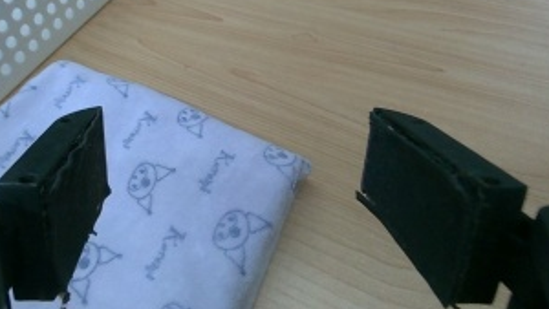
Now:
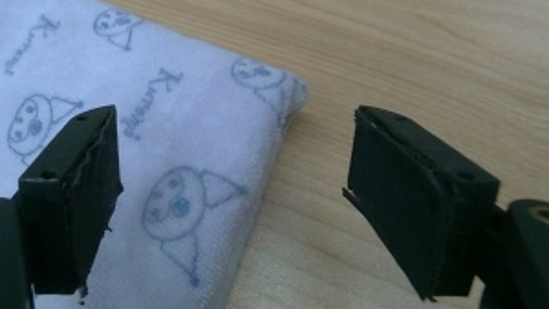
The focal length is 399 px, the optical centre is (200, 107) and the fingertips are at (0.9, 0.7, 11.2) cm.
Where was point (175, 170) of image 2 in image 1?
[231, 212]
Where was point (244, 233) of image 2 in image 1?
[269, 252]
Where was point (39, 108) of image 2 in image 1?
[147, 171]
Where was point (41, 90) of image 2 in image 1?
[148, 160]
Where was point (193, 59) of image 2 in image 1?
[240, 145]
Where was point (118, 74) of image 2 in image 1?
[195, 152]
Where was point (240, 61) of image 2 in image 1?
[269, 147]
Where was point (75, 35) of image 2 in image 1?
[167, 125]
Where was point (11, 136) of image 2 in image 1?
[130, 187]
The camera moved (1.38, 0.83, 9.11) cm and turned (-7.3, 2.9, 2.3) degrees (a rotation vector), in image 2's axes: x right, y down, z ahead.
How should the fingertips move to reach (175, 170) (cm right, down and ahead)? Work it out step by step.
In image 1: (231, 212)
Lens distortion: small
With the camera's turn undone = (231, 212) rotated by (7.3, -2.9, -2.3) degrees = (213, 158)
Shift in x = 213 - 175 = 38 px
Pixels from centre = 213 - 200 = 13 px
Depth = (focal length * move right - pixels from centre * move ahead) / shift = (399 * 1.38 - 13 * 9.11) / 38 = (550.62 - 118.43) / 38 = 432.19 / 38 = 11.4 cm
Right of the camera = (x - centre x) * depth / focal length = (175 - 200) * 11.4 / 399 = -0.7 cm
Down from the camera = (y - centre y) * depth / focal length = (170 - 107) * 11.4 / 399 = 1.8 cm
From the fingertips = (right, down, depth) - fingertips = (-0.7, 1.8, 11.4) - (0.9, 0.7, 11.2) = (-1.6, 1.1, 0.2) cm
If I closed now, would that point be between the fingertips? maybe
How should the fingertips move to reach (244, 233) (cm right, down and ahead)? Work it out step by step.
In image 1: (269, 252)
Lens distortion: small
With the camera's turn undone = (269, 252) rotated by (7.3, -2.9, -2.3) degrees = (251, 194)
Shift in y = 194 - 233 = -39 px
Pixels from centre = 194 - 107 = 87 px
Depth = (focal length * move down - pixels from centre * move ahead) / shift = (399 * 0.83 - 87 * 9.11) / (-39) = (331.17 - 792.57) / (-39) = -461.4 / (-39) = 11.8 cm
Right of the camera = (x - centre x) * depth / focal length = (244 - 200) * 11.8 / 399 = 1.3 cm
Down from the camera = (y - centre y) * depth / focal length = (233 - 107) * 11.8 / 399 = 3.7 cm
From the fingertips = (right, down, depth) - fingertips = (1.3, 3.7, 11.8) - (0.9, 0.7, 11.2) = (0.4, 3.0, 0.6) cm
If I closed now, would that point be between the fingertips? no
